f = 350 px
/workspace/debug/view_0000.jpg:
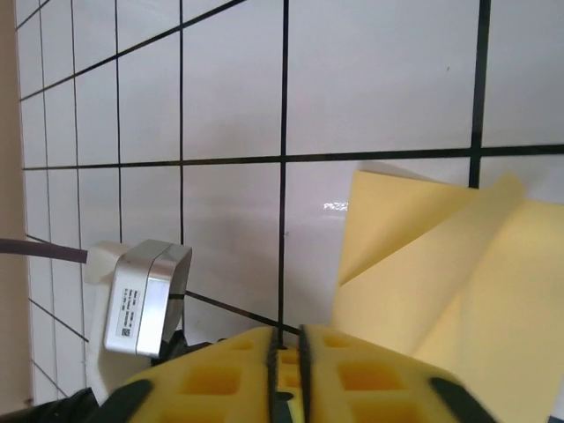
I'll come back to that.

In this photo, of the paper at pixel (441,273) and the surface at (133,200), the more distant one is the surface at (133,200).
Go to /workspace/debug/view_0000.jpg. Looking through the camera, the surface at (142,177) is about 12 in away.
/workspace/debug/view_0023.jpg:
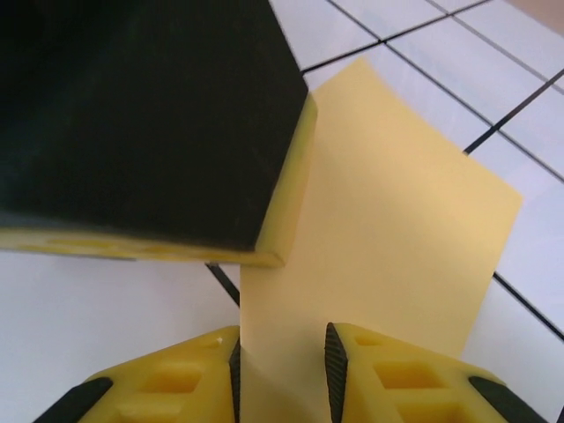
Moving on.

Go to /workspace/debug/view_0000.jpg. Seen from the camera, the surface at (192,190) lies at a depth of 10 in.
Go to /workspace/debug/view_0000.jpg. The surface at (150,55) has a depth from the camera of 11 in.
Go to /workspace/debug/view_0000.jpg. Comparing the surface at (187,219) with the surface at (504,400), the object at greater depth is the surface at (187,219).
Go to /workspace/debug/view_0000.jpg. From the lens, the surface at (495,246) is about 5 in away.
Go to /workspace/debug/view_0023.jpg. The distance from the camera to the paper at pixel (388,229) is 6 in.
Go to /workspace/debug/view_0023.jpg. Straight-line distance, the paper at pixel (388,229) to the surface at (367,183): 1 in.
